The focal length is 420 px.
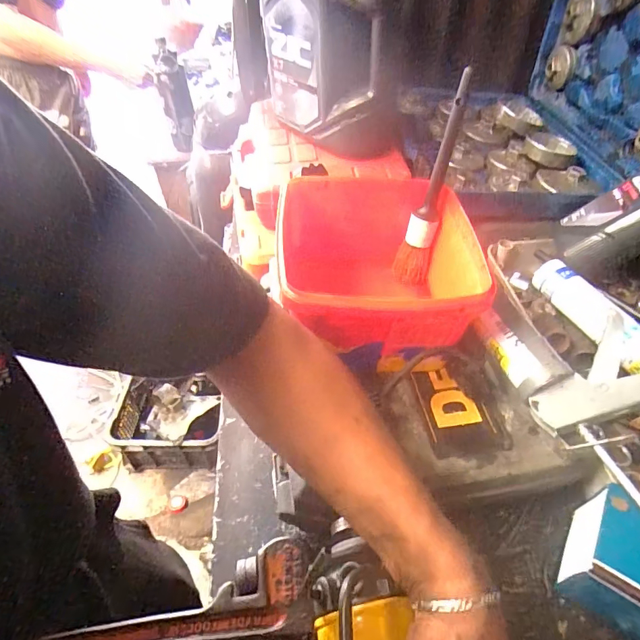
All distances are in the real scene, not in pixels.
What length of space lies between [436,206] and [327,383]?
0.274 metres

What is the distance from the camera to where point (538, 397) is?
385mm

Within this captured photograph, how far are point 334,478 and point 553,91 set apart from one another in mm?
899

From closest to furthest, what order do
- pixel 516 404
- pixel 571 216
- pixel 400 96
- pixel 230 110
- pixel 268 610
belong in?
1. pixel 268 610
2. pixel 516 404
3. pixel 571 216
4. pixel 400 96
5. pixel 230 110

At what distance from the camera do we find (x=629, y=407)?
0.362m

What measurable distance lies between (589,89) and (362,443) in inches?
31.67

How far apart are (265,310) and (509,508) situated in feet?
1.099

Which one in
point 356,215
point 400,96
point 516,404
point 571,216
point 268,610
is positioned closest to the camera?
point 268,610

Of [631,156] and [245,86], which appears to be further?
[245,86]

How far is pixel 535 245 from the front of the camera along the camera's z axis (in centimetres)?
62.7

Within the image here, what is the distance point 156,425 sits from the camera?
1.376 m

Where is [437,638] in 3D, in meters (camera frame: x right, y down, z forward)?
(0.068, 0.183, 0.242)

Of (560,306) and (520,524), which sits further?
(560,306)

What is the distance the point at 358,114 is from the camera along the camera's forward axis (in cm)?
56.9

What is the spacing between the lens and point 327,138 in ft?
2.012

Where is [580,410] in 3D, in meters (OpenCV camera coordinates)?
(0.232, 0.080, 0.366)

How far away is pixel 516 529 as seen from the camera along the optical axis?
0.421 metres

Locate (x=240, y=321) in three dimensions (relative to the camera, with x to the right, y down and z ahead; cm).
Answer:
(-5.5, 0.1, 30.3)

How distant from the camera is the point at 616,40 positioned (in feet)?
2.166

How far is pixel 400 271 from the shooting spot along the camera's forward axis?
51.5 cm

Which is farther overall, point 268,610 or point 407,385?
point 407,385

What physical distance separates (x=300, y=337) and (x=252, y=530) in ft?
0.793

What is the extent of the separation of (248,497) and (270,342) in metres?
0.235
